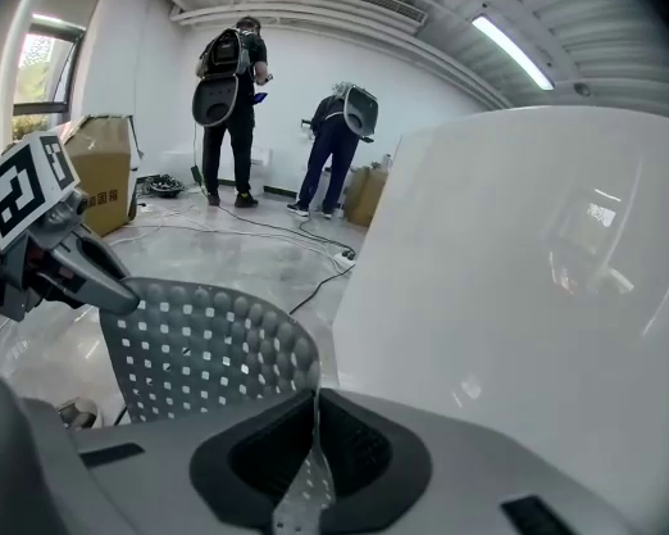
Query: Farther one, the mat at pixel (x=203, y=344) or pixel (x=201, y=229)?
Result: Pixel (x=201, y=229).
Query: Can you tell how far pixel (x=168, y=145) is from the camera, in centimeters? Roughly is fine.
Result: 203 centimeters.
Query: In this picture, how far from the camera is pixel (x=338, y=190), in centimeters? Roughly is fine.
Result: 189 centimeters.
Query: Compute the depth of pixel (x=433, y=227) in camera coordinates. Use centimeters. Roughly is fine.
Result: 25 centimeters.
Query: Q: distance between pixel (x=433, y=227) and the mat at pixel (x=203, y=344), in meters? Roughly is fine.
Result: 0.31 meters.
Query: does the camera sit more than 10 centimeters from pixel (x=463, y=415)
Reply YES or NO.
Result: YES.
